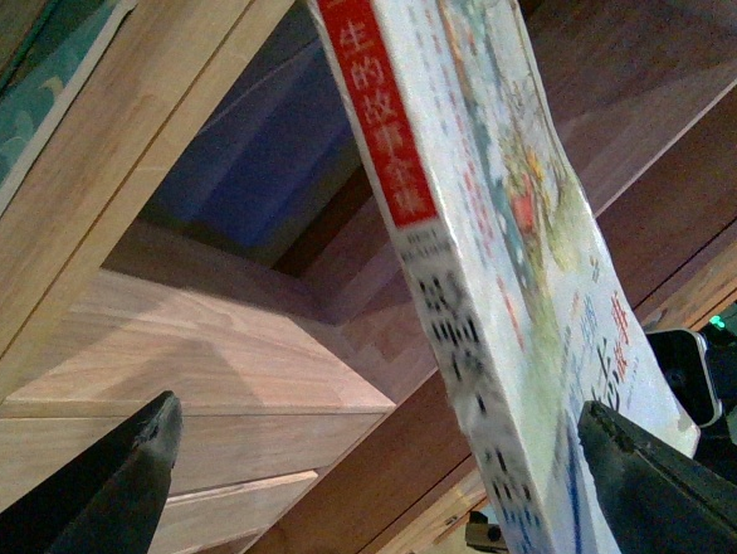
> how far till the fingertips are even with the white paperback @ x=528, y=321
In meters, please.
0.009
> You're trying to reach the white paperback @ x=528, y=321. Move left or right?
right
